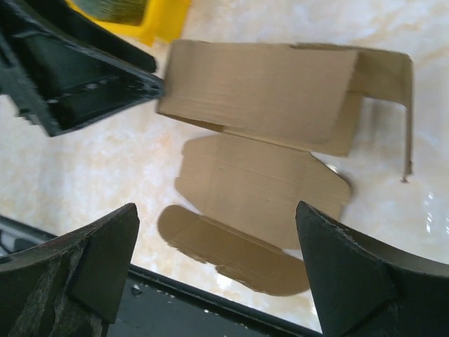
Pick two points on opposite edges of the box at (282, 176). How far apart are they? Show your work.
True size ≈ 18.9 cm
Endpoints: (279, 295), (287, 44)
Apparent size = √((287 - 279)² + (295 - 44)²) = 251 px
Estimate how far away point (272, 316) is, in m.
0.280
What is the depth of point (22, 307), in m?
0.060
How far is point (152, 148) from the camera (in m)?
0.373
